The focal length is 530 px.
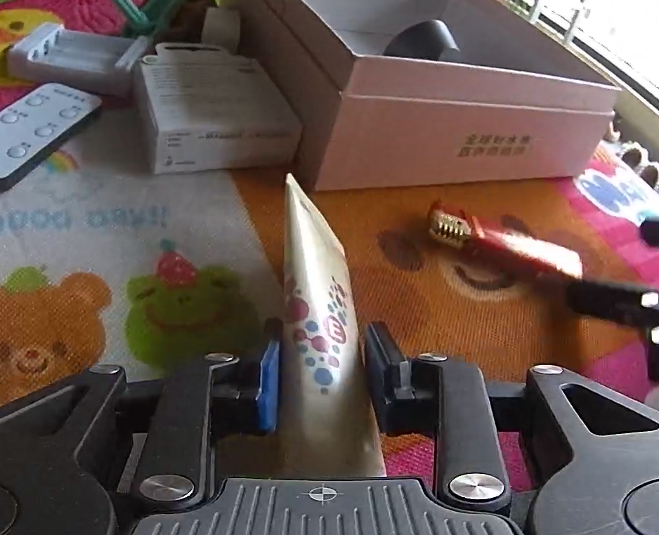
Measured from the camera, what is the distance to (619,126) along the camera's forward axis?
188.0cm

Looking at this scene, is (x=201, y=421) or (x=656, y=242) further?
(x=656, y=242)

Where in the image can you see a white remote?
(20, 135)

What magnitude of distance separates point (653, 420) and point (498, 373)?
0.116 m

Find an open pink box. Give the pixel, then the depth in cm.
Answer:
(466, 124), 23.6 cm

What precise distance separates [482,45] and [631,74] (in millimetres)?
2003

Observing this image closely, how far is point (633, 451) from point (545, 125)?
23.4 centimetres

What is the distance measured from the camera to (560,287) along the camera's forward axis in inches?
9.04

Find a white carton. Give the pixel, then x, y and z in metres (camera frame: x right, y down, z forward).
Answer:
(213, 124), at (-0.048, -0.059, 0.210)

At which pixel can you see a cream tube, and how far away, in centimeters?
(319, 300), 13.9 centimeters

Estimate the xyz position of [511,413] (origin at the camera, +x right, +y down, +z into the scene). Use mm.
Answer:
(35, 29, 94)

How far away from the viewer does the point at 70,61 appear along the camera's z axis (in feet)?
0.803

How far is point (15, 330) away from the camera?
143 millimetres

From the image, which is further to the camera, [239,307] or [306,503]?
[239,307]

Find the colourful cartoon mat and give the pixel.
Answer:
(38,236)

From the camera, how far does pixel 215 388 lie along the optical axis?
3.84 inches

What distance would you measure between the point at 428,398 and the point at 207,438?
0.045 m

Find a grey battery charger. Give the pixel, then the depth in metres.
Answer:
[73, 61], 0.246 metres

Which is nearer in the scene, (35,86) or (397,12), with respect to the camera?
(35,86)

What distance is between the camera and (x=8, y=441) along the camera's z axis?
0.064m

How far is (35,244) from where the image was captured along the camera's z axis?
0.168 m

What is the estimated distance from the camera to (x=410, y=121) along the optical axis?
8.71 inches

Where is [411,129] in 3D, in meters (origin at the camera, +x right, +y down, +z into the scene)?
(0.036, -0.060, 0.224)
